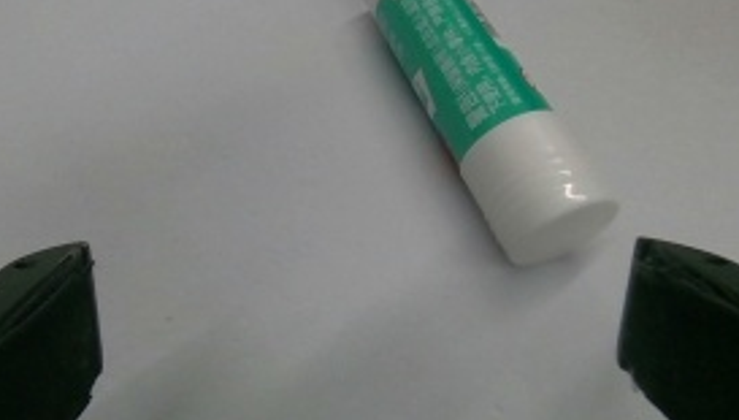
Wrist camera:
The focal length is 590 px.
| the glue stick at [480, 90] depth from viewpoint | 141 millimetres |
| which farther point [372, 182] or point [737, 23] | point [737, 23] |
| point [377, 396] depth value | 123 millimetres |
